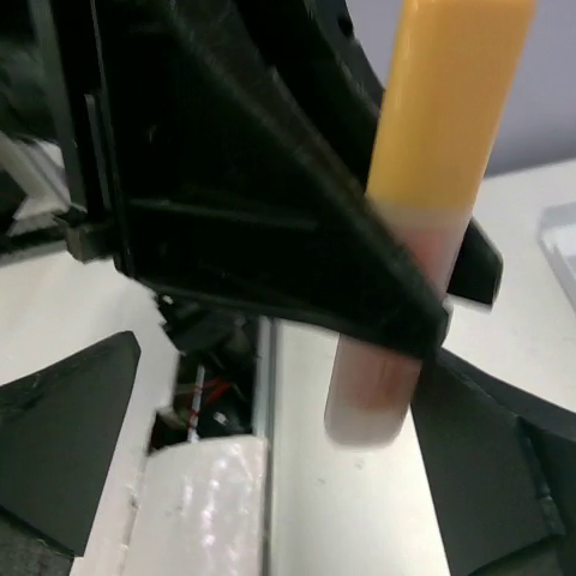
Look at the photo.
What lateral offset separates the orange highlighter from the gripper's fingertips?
right by 3.4 centimetres

